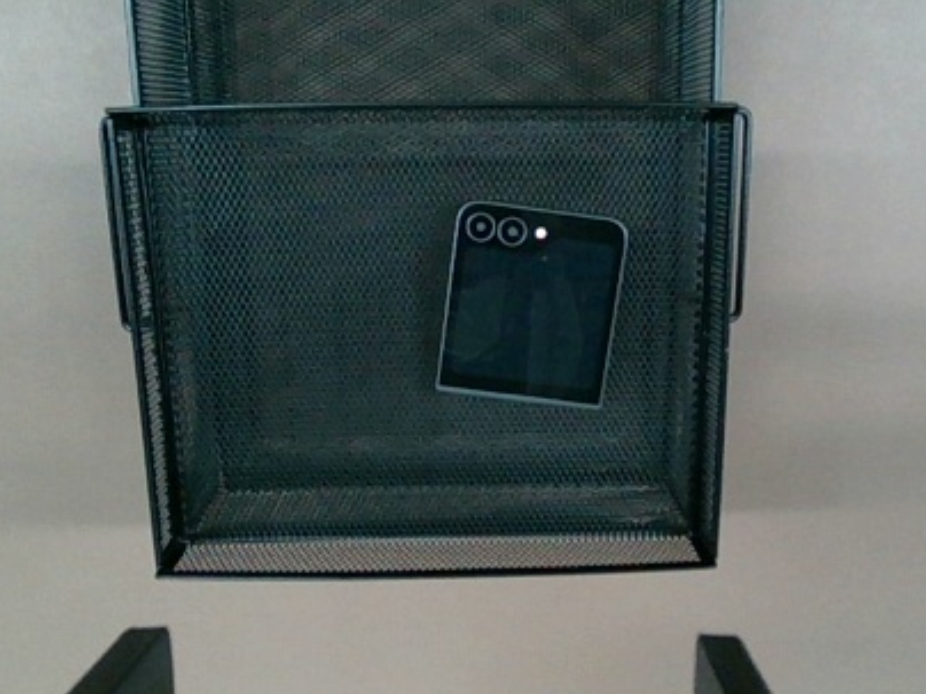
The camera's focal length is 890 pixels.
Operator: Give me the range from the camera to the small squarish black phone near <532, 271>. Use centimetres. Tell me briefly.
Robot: Along the camera's viewing axis, the small squarish black phone near <532, 271> is 36.9 centimetres out.
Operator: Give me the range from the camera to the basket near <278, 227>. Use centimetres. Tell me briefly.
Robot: Along the camera's viewing axis, the basket near <278, 227> is 49.8 centimetres out.
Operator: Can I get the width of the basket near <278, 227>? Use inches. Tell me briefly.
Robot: In reality, the basket near <278, 227> is 9.9 inches wide.
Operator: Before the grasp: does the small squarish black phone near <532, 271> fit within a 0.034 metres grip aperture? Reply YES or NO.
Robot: NO
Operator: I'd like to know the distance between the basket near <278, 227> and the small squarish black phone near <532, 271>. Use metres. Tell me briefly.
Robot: Straight-line distance, the basket near <278, 227> to the small squarish black phone near <532, 271>: 0.192 metres.
